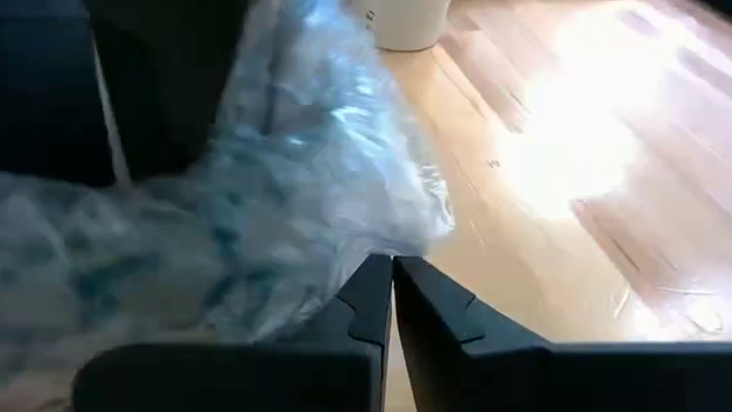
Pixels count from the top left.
Query: How do pixel <644, 121> and pixel <38, 369> compare, which is closer to the camera?
Result: pixel <38, 369>
Query: From this vantage point, how far off is pixel <466, 385> in millimeters? Just the number.
Result: 54
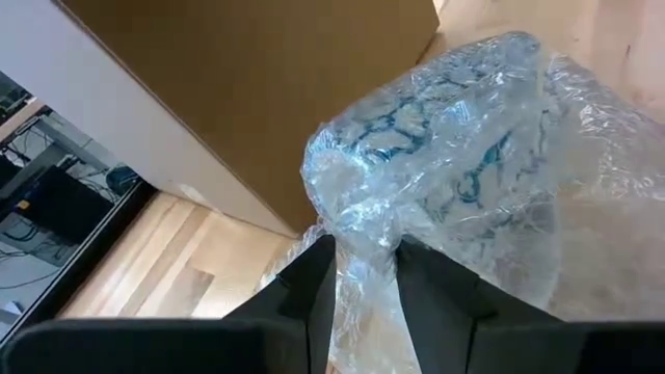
Query: How do pixel <601, 278> and pixel <208, 101> compare, which is closer to the camera?
Result: pixel <601, 278>
Query: From this vantage point, how far off is pixel <487, 103> in millimeters? Just the number.
Result: 115
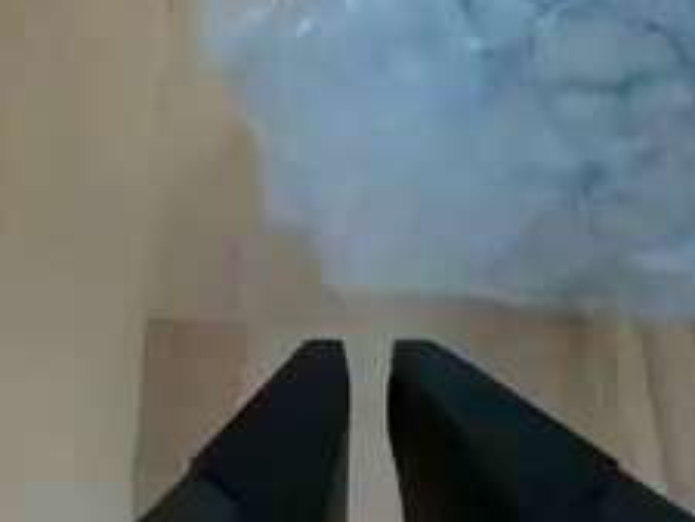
Query: How do pixel <211, 458> and pixel <128, 239> compare, which is closer to the camera?
Result: pixel <211, 458>
Query: From this vantage point, how far off is pixel <88, 467> in millimeters? Just the number.
Result: 172
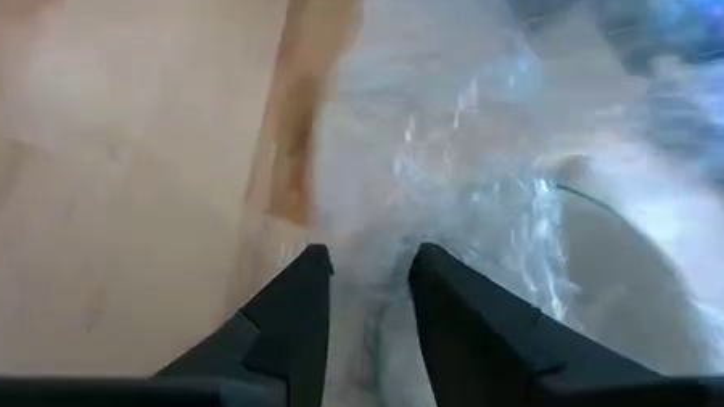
Query: How do pixel <42, 382> and pixel <451, 359> compare, which is closer to the camera?
Result: pixel <42, 382>
Query: From this vantage point, how far off is pixel <279, 364> in millimeters? Just the number.
Result: 60
